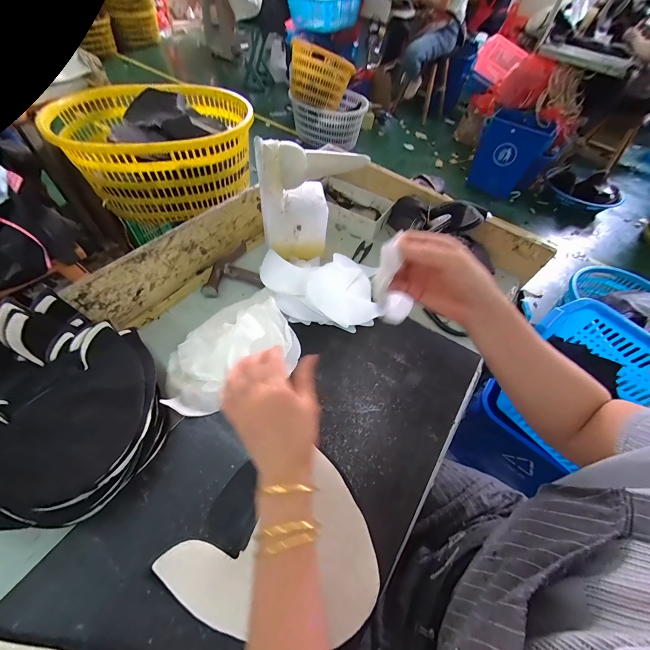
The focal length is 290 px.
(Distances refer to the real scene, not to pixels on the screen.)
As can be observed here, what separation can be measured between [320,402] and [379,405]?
83 millimetres

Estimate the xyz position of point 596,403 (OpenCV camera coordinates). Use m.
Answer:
(0.293, 0.085, 0.313)

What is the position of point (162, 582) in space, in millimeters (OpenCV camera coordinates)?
(-160, 255, 286)

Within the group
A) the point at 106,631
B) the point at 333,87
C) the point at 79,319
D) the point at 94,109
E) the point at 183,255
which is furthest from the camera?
the point at 333,87

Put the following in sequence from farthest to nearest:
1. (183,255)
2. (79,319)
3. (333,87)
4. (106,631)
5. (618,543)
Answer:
(333,87)
(183,255)
(79,319)
(106,631)
(618,543)

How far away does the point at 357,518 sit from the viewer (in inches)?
12.92

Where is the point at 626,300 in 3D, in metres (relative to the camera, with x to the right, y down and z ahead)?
(1.404, -0.114, 1.349)

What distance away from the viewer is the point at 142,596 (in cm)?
28.2

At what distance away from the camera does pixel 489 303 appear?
290 mm

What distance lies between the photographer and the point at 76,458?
30.0cm

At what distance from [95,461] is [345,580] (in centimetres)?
28.0

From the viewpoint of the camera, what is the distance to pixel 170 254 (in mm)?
485

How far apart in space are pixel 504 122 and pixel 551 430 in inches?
94.90

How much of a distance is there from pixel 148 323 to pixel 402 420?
0.44 meters

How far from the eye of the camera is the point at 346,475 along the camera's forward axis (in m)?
0.35

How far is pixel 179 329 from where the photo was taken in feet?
1.63

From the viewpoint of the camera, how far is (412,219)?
61.7cm

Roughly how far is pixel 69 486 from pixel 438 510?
453 millimetres

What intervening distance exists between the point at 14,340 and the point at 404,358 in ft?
1.69

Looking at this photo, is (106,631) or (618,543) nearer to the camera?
(618,543)

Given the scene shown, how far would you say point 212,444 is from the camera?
36.3 cm

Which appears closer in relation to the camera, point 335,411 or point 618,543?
point 618,543

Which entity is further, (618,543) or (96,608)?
(96,608)
